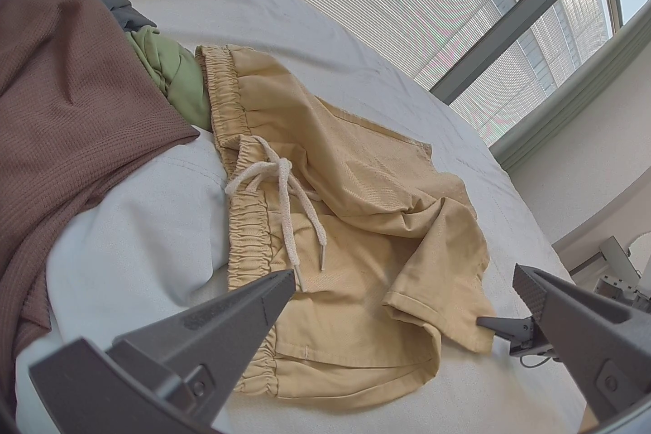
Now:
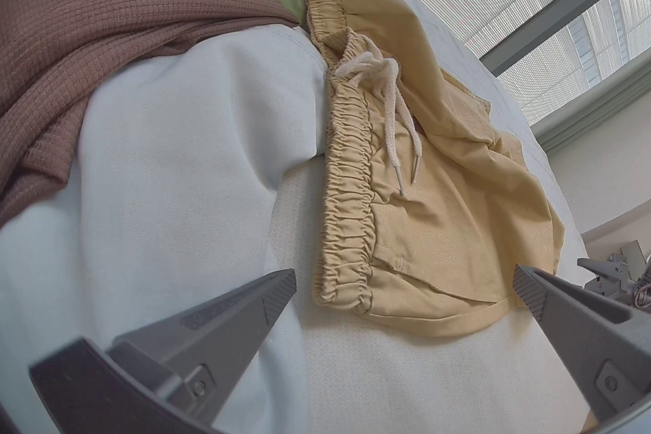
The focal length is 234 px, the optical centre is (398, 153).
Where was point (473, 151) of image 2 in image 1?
[390, 221]
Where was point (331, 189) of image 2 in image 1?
hidden
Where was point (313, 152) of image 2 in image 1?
[209, 275]
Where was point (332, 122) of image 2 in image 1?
[229, 236]
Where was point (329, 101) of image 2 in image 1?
[228, 214]
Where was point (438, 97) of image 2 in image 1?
[339, 183]
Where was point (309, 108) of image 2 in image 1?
[202, 235]
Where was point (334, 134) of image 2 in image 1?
[230, 248]
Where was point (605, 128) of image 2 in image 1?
[563, 136]
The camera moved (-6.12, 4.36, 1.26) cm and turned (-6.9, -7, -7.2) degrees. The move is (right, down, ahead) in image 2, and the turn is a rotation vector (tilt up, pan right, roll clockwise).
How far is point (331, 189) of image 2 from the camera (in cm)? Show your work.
Same point in image 1: hidden, so can't triangulate
Estimated depth ≈ 11.6 cm
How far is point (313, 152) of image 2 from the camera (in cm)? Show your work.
Same point in image 1: (209, 275)
Lens distortion: too large to triangulate
Estimated depth ≈ 11.0 cm
